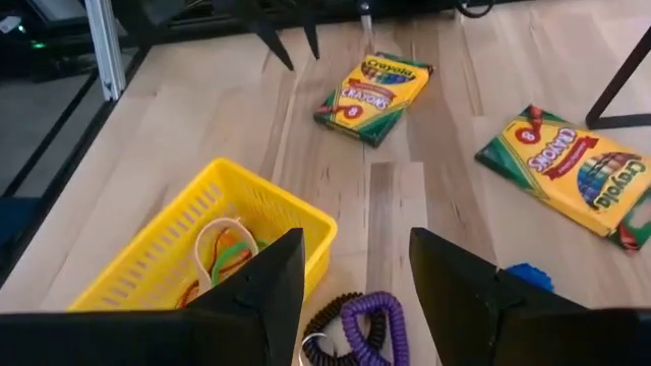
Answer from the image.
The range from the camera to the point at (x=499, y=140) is 26.2 centimeters.
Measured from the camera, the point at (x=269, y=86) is 36.8 centimeters away.
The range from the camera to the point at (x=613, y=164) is 23.2 centimeters.
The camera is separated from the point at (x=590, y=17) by 33.7 centimeters.
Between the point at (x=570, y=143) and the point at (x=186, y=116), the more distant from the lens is the point at (x=186, y=116).
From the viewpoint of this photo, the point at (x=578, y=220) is 22.4 centimeters away.
